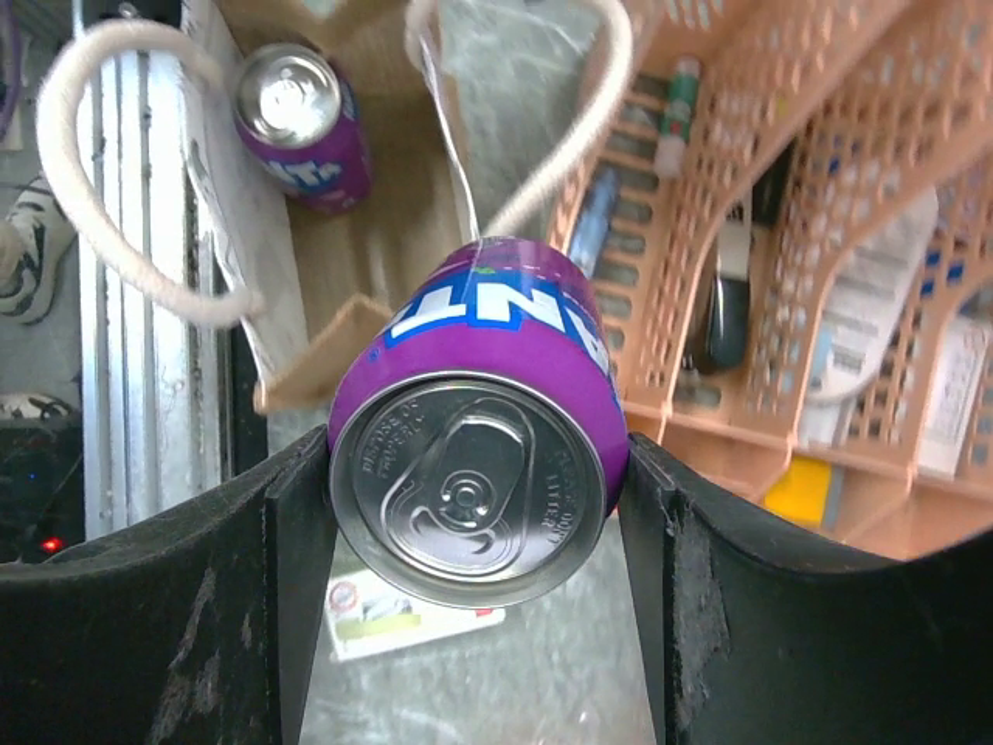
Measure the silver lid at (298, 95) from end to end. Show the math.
Real span ≈ 5.4 cm
Opposite edges: (235, 95), (340, 95)
Apparent span = 340 - 235 = 105 px
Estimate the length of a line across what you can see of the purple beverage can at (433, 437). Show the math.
Real span ≈ 5.9 cm
Opposite edges: (332, 463), (615, 392)
Apparent span = √((615 - 332)² + (463 - 392)²) = 292 px
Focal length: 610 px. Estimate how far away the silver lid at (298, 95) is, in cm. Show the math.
Depth = focal length · real span / apparent span = 610 · 5.4 / 105 = 31.4 cm
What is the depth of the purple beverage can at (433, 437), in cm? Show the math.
Depth = focal length · real span / apparent span = 610 · 5.9 / 292 = 12.3 cm
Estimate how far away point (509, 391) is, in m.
0.112
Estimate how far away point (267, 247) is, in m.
0.379
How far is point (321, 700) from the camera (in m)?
0.419
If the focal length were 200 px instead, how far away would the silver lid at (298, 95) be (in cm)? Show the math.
Depth = focal length · real span / apparent span = 200 · 5.4 / 105 = 10.3 cm
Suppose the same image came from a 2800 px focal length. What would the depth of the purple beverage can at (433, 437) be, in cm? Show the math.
Depth = focal length · real span / apparent span = 2800 · 5.9 / 292 = 56.6 cm
